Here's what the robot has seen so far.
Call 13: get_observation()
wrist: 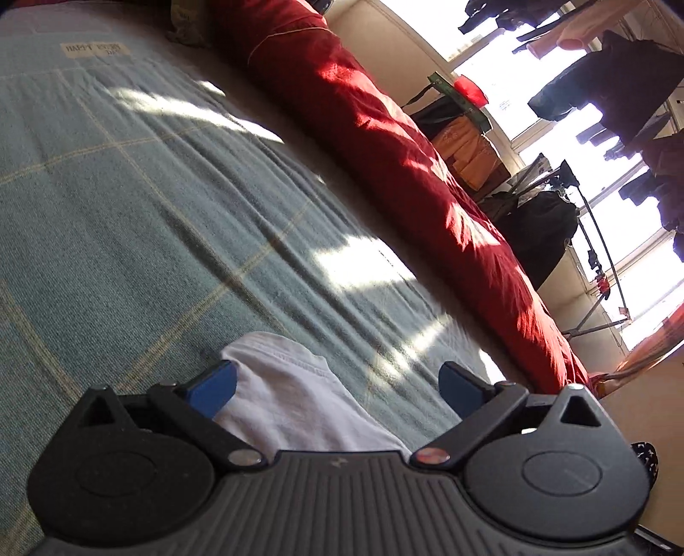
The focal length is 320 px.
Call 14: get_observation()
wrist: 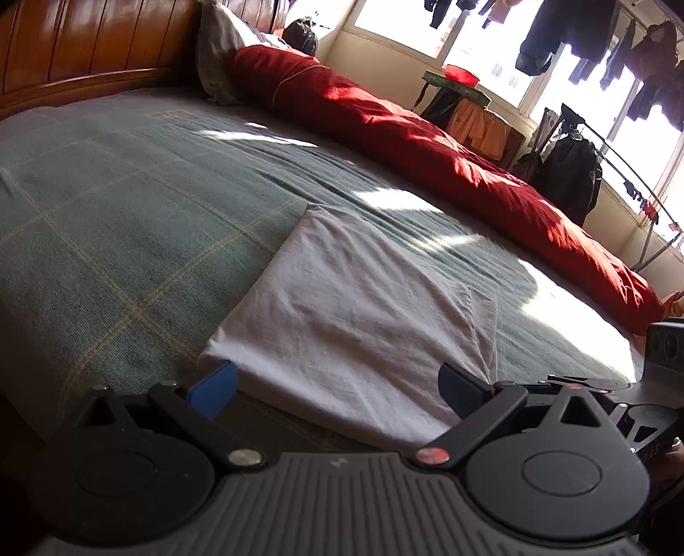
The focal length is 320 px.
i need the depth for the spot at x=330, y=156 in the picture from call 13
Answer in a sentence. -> I'd estimate 0.534 m.
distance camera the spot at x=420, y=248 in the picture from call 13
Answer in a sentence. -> It's roughly 0.589 m from the lens.
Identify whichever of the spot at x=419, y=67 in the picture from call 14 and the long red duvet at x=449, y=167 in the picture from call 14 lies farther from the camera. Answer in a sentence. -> My answer is the spot at x=419, y=67 in the picture from call 14.
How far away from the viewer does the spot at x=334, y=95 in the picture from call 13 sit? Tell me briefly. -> Estimated at 0.493 m.
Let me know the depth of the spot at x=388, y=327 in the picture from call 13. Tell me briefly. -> Depth: 0.355 m.
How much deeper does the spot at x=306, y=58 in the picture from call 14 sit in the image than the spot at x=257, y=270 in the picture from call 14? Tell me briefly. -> 0.543 m.
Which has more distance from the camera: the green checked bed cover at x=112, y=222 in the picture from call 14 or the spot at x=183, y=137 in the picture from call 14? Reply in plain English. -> Looks like the spot at x=183, y=137 in the picture from call 14.
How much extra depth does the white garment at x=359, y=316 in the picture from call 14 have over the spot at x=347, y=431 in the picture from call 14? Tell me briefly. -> Roughly 0.046 m.
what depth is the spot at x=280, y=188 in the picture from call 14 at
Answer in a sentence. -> It's about 0.409 m away.
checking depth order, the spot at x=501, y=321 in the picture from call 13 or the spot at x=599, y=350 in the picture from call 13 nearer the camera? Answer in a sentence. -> That's the spot at x=501, y=321 in the picture from call 13.
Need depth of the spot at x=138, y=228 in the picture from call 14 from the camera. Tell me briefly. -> 0.246 m, roughly.
